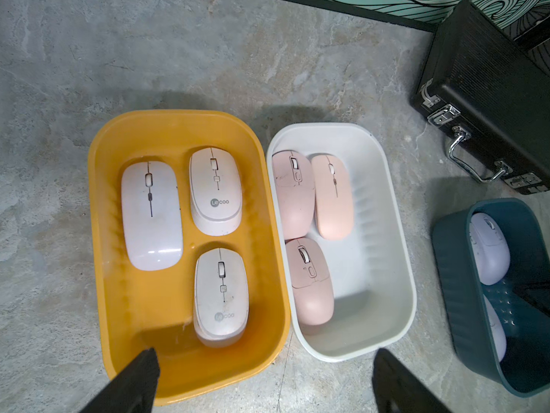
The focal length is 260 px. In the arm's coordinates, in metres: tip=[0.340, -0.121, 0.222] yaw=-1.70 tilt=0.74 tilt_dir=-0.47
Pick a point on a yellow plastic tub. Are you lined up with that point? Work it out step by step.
Yellow plastic tub: at (143, 301)
Spot straight below the gripper: (212, 303)
Offset right in the picture ≈ -0.071 m
Offset up in the picture ≈ 0.002 m
Picture right, in the arm's axes = (cos(yaw), sin(yaw)) = (cos(-1.70), sin(-1.70)) = (-0.129, -0.992)
Picture up, in the arm's axes = (-sin(yaw), cos(yaw)) = (0.992, -0.129)
Move = offset right × picture right + offset up × picture up = -0.071 × (-0.129, -0.992) + 0.002 × (0.992, -0.129) = (0.011, 0.070) m
Goal = tip + move = (0.340, -0.121) + (0.011, 0.070) = (0.351, -0.051) m
Length of the move = √(0.011² + 0.070²) = 0.071 m
Lined up (within 0.02 m)? 0.071 ≥ 0.02, so no
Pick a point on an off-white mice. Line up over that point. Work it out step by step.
Off-white mice: at (222, 285)
Spot straight below the gripper: (212, 303)
Offset right in the picture ≈ 0.010 m
Offset up in the picture ≈ 0.017 m
Picture right, in the arm's axes = (cos(yaw), sin(yaw)) = (cos(-1.70), sin(-1.70)) = (-0.129, -0.992)
Picture up, in the arm's axes = (-sin(yaw), cos(yaw)) = (0.992, -0.129)
Move = offset right × picture right + offset up × picture up = 0.010 × (-0.129, -0.992) + 0.017 × (0.992, -0.129) = (0.016, -0.012) m
Goal = tip + move = (0.340, -0.121) + (0.016, -0.012) = (0.356, -0.133) m
Length of the move = √(0.016² + (-0.012)²) = 0.02000 m
Lined up already (within 0.02 m)? 0.02000 ≥ 0.02, so no
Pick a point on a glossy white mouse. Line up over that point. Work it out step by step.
Glossy white mouse: at (151, 205)
Spot straight below the gripper: (212, 303)
Offset right in the picture ≈ -0.069 m
Offset up in the picture ≈ 0.095 m
Picture right, in the arm's axes = (cos(yaw), sin(yaw)) = (cos(-1.70), sin(-1.70)) = (-0.129, -0.992)
Picture up, in the arm's axes = (-sin(yaw), cos(yaw)) = (0.992, -0.129)
Move = offset right × picture right + offset up × picture up = -0.069 × (-0.129, -0.992) + 0.095 × (0.992, -0.129) = (0.103, 0.056) m
Goal = tip + move = (0.340, -0.121) + (0.103, 0.056) = (0.443, -0.065) m
Length of the move = √(0.103² + 0.056²) = 0.117 m
Lined up already (within 0.02 m)? 0.117 ≥ 0.02, so no
